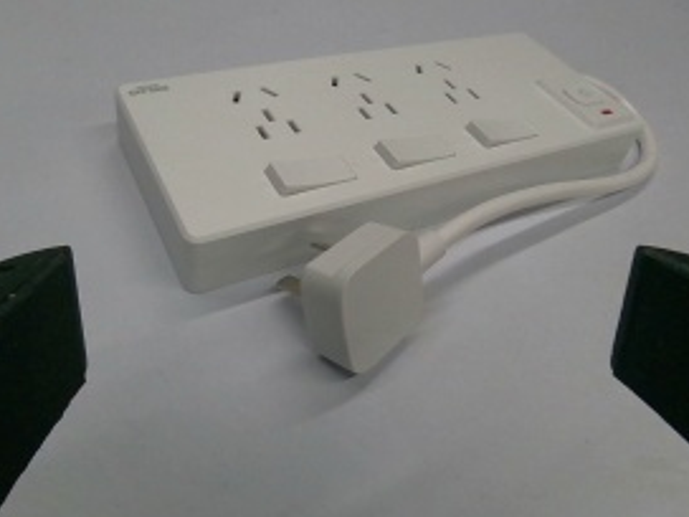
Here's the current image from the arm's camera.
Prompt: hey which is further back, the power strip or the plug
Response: The power strip

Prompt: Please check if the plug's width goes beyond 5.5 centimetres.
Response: No

